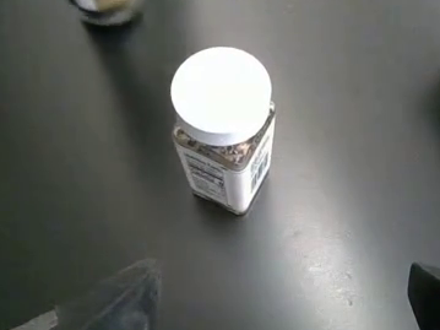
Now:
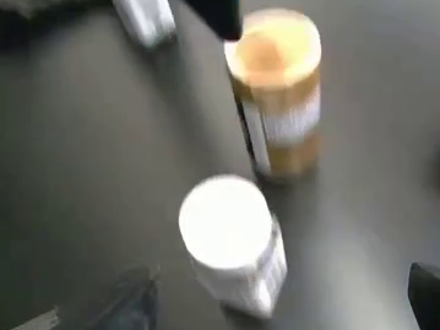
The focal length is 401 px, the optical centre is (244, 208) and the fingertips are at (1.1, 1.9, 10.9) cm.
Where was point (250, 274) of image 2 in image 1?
[235, 160]
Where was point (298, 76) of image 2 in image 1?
out of view
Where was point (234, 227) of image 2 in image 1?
[230, 100]
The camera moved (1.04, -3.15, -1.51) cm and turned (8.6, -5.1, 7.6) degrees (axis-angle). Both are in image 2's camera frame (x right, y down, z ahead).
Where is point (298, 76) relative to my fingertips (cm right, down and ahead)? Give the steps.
Same point in image 1: out of view, so can't triangulate
Estimated depth ≈ 23.6 cm
Right of the camera = (x - centre x) · depth / focal length = (298 - 244) · 23.6 / 401 = 3.2 cm
Down from the camera = (y - centre y) · depth / focal length = (76 - 208) · 23.6 / 401 = -7.8 cm
Offset = (right, down, depth) - fingertips = (3.2, -7.8, 23.6) - (1.1, 1.9, 10.9) = (2.1, -9.7, 12.7) cm
Would closing now pinch that exact spot? no
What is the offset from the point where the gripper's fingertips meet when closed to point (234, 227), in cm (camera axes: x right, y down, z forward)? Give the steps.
Same point in image 1: (230, 100)
Lens distortion: small
Corrected for the turn = (230, 100) rotated by (-8.6, 5.1, -7.6) degrees = (256, 163)
Parallax in y = 163 - 227 = -64 px
Pixels from centre = 163 - 208 = -45 px
Depth = (focal length · move down - pixels from centre · move ahead) / parallax = (401 · (-3.15) - (-45) · (-1.51)) / (-64) = (-1263.15 - 67.95) / (-64) = -1331.1 / (-64) = 20.8 cm
Right of the camera = (x - centre x) · depth / focal length = (234 - 244) · 20.8 / 401 = -0.5 cm
Down from the camera = (y - centre y) · depth / focal length = (227 - 208) · 20.8 / 401 = 1.0 cm
Offset = (right, down, depth) - fingertips = (-0.5, 1.0, 20.8) - (1.1, 1.9, 10.9) = (-1.6, -0.9, 9.9) cm
Would closing now pinch that exact spot? no
